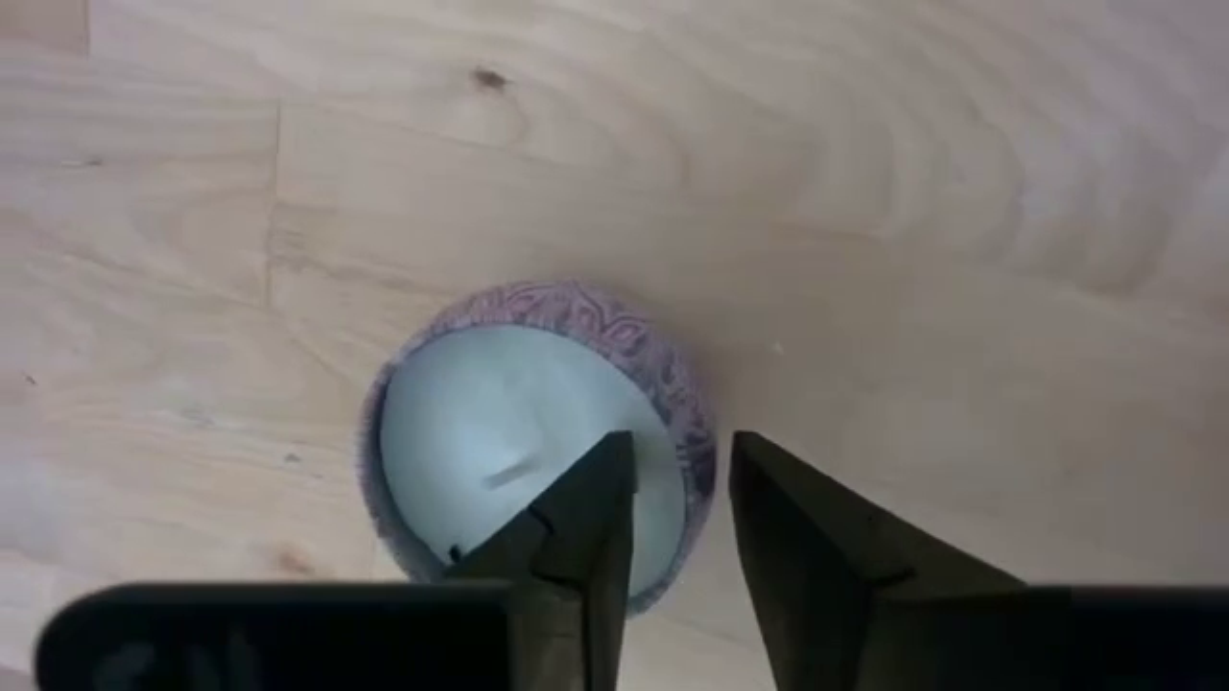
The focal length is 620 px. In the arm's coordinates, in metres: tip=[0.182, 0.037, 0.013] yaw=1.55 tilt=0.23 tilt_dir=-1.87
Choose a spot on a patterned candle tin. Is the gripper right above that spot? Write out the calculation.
Patterned candle tin: pixel (529, 452)
Spot straight below the gripper: (677, 455)
Error right in the picture ≈ -0.024 m
Error up in the picture ≈ 0.002 m
Picture right, in the arm's axes = (cos(yaw), sin(yaw)) = (cos(1.55), sin(1.55)) = (0.021, 1.000)
Picture up, in the arm's axes = (-sin(yaw), cos(yaw)) = (-1.000, 0.021)
Move = error right × picture right + error up × picture up = -0.024 × (0.021, 1.000) + 0.002 × (-1.000, 0.021) = (-0.003, -0.024) m
New position = tip + move = (0.182, 0.037) + (-0.003, -0.024) = (0.179, 0.013) m
Length of the move = √((-0.003)² + (-0.024)²) = 0.024 m
Lined up (within 0.02 m)? 0.024 ≥ 0.02, so no
